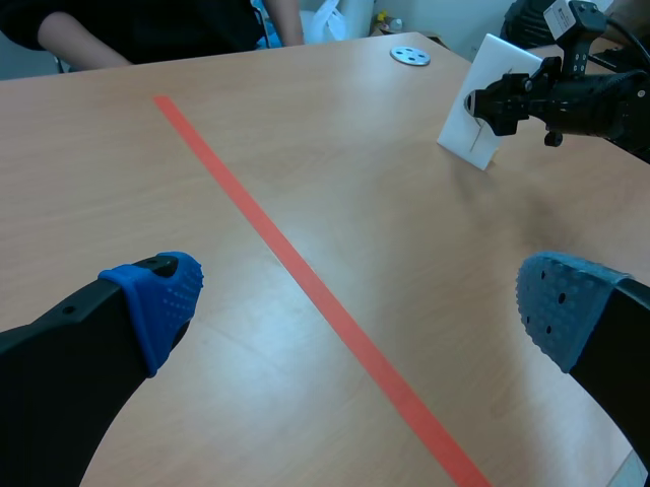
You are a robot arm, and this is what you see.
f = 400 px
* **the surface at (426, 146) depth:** 544 mm
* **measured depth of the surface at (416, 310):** 354 mm
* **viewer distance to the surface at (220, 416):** 268 mm
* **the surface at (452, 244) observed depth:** 421 mm
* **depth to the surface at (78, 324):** 71 mm
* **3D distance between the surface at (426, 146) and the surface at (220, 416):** 428 mm
